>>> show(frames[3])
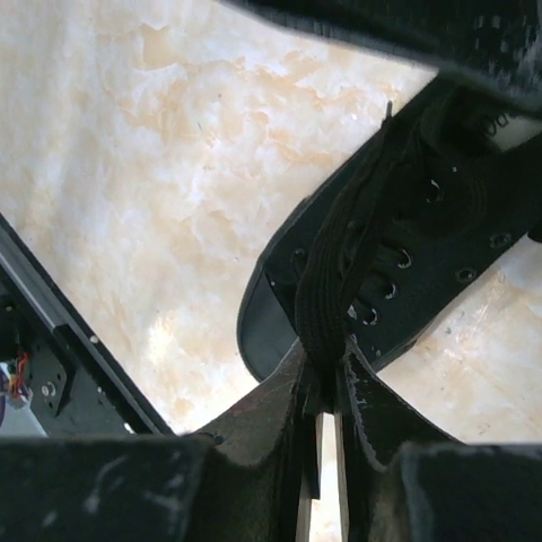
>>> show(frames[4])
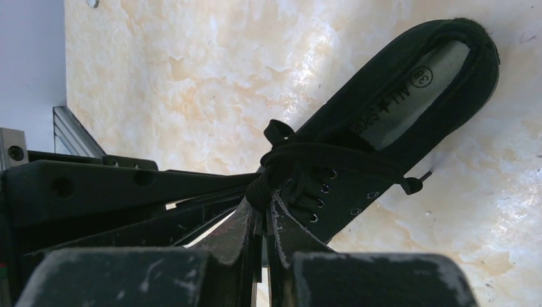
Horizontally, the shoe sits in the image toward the right.
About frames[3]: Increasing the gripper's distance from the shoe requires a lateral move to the left.
